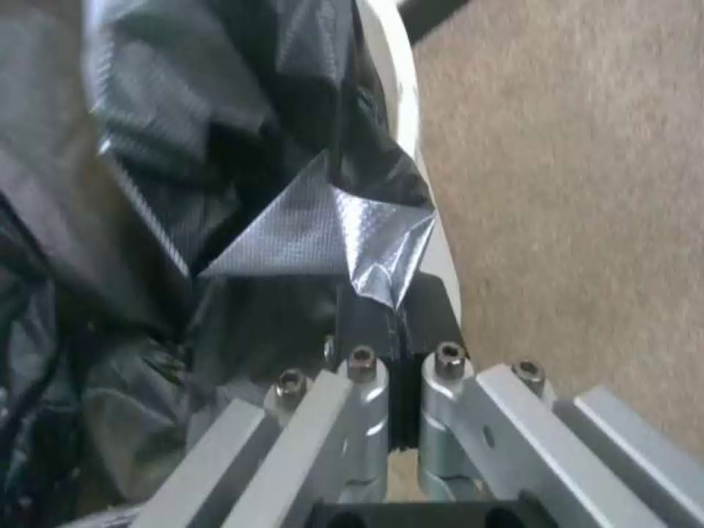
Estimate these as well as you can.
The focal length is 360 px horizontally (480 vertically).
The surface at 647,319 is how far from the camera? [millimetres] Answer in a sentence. The surface at 647,319 appears at a camera distance of 327 mm.
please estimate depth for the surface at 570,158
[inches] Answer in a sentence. Measured from the camera, the surface at 570,158 is 15.5 in away.
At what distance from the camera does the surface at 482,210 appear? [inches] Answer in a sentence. From the lens, the surface at 482,210 is about 16.4 in away.
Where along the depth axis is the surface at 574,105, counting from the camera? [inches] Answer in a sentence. The distance from the camera to the surface at 574,105 is 16.0 in.
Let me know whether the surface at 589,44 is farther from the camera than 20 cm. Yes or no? Yes.
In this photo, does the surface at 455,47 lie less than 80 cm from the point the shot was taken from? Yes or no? Yes.
